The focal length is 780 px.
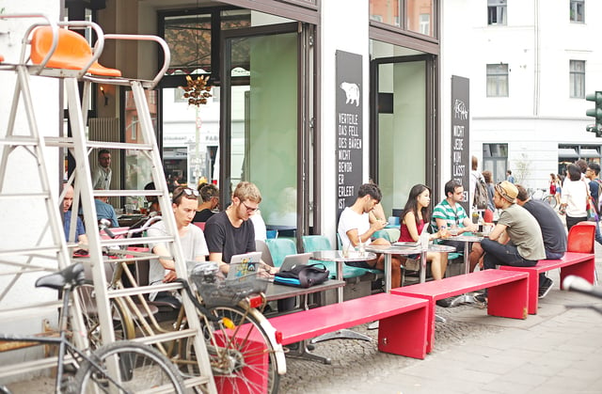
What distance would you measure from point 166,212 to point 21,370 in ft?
4.80

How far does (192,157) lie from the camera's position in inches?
1044

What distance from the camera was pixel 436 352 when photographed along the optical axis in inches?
275

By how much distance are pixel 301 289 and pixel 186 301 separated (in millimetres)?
1246

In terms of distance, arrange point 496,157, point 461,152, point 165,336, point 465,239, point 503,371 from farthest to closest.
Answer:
point 496,157, point 461,152, point 465,239, point 503,371, point 165,336

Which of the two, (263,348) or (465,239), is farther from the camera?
(465,239)

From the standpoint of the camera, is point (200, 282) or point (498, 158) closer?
point (200, 282)

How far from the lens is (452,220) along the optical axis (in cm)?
1001

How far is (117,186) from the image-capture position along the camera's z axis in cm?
1439

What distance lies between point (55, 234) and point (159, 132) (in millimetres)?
9987

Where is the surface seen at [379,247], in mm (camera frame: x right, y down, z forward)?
(815, 527, 8102)

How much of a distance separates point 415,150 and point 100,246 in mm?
8160

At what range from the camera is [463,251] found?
10.4 m

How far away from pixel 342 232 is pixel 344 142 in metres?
1.27

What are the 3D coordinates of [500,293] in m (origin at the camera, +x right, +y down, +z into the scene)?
(2.22, 1.08, 8.67)

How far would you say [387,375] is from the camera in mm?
6188

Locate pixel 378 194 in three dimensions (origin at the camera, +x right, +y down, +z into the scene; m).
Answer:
(0.84, -0.03, 8.48)

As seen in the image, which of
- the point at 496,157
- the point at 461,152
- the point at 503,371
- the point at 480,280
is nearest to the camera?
the point at 503,371

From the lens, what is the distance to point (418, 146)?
39.5ft

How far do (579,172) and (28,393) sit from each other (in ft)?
32.6

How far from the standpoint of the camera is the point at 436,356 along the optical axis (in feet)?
22.3

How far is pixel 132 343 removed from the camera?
4.13 m

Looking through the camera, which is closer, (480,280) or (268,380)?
(268,380)
